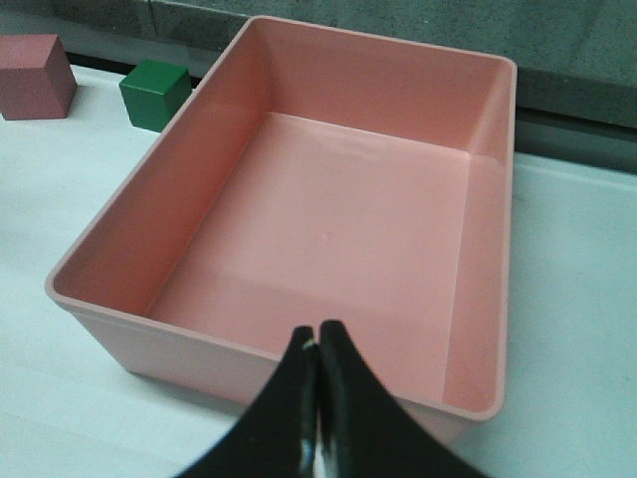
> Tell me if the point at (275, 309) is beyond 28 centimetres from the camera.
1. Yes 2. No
1
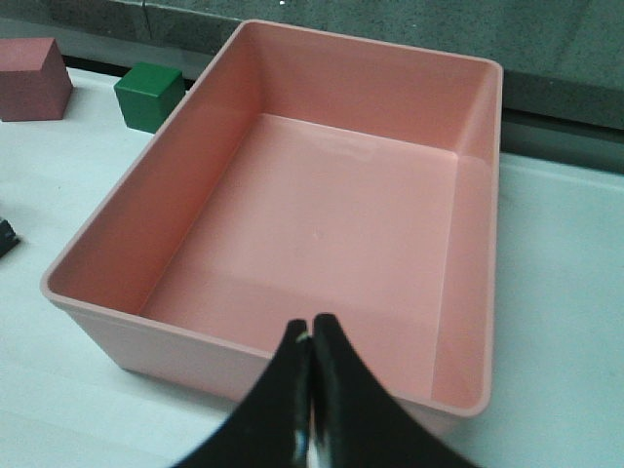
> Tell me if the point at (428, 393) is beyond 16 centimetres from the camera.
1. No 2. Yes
2
